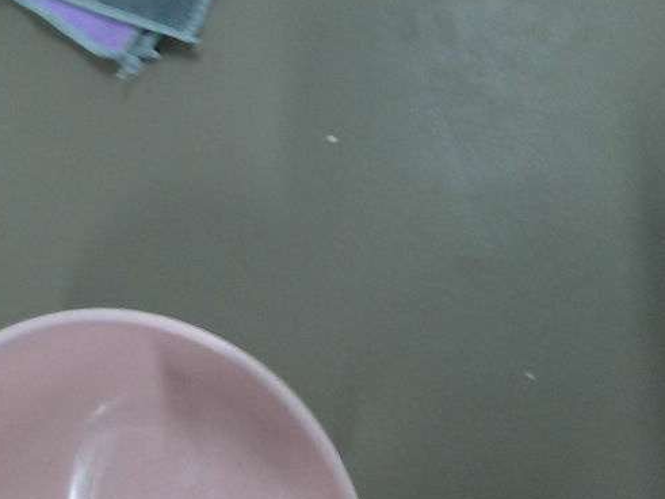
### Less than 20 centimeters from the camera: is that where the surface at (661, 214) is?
No

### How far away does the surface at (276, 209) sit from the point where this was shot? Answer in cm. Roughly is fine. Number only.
28

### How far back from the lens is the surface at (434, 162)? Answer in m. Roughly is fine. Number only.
0.28

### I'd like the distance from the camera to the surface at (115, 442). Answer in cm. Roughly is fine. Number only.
22

